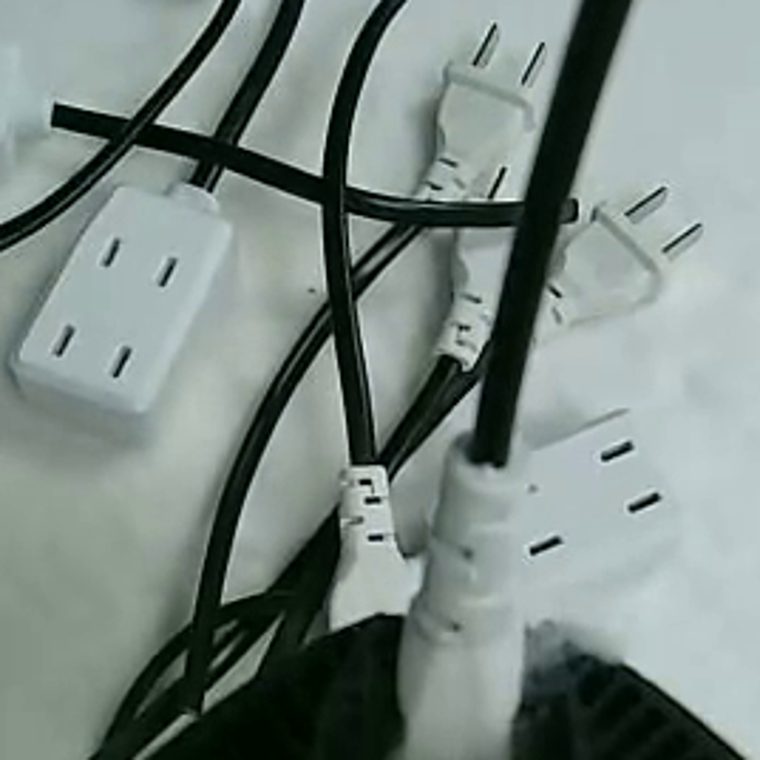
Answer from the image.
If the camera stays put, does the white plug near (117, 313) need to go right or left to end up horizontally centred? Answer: right
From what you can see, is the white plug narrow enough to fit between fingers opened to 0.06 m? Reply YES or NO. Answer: YES
